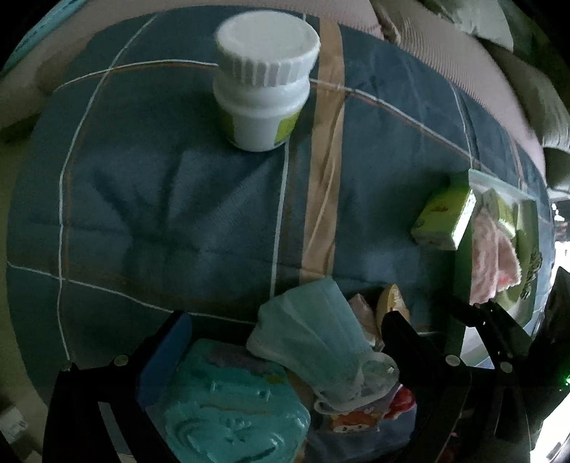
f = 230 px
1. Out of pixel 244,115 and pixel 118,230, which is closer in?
Pixel 244,115
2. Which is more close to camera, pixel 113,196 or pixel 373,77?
Pixel 113,196
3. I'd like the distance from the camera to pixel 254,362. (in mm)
About 123 millimetres
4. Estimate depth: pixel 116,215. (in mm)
About 138 millimetres
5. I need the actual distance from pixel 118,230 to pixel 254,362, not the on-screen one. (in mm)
About 138 millimetres
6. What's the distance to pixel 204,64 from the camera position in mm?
About 156 millimetres
